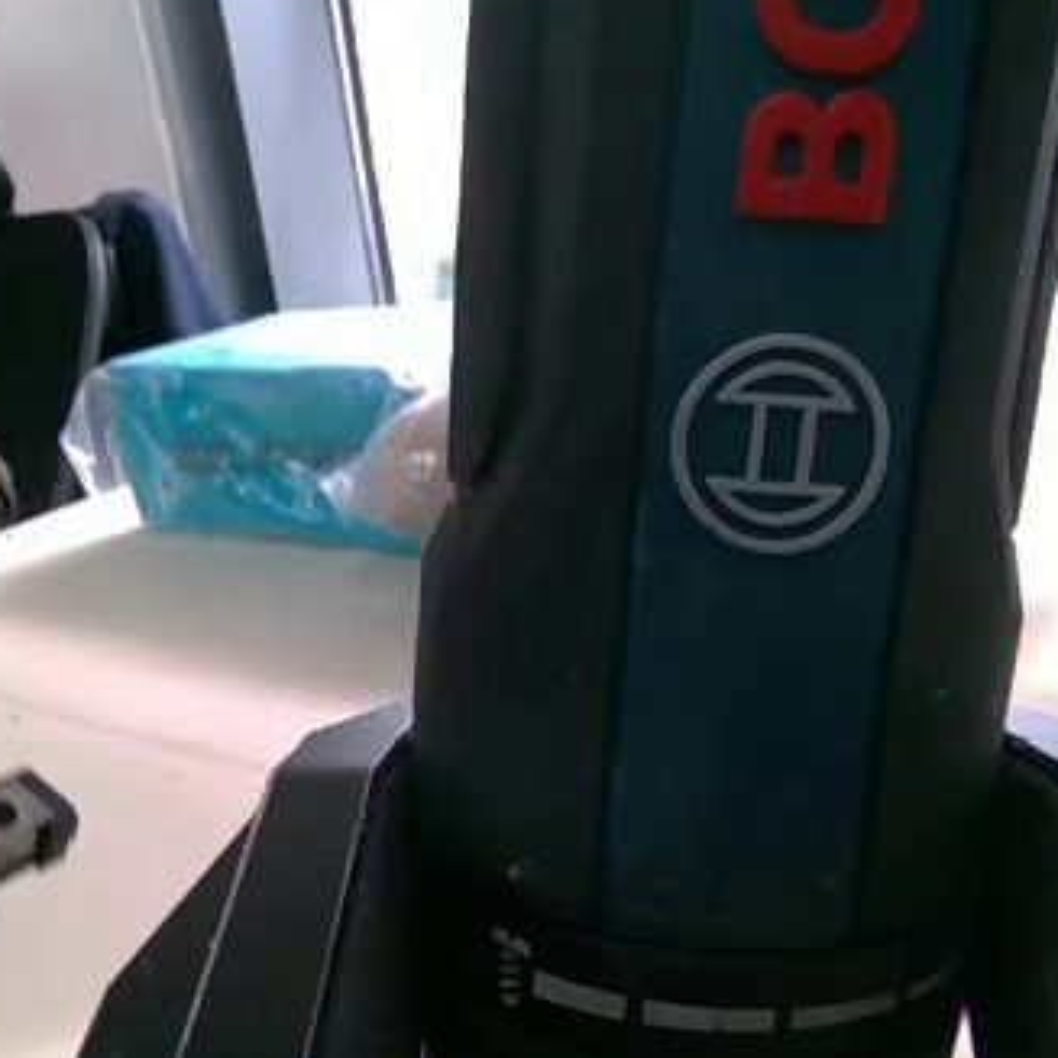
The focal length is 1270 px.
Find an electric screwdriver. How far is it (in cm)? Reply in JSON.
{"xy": [765, 195], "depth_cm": 6.4}
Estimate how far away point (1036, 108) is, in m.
0.064
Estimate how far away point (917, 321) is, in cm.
6.5
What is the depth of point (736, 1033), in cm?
7.5
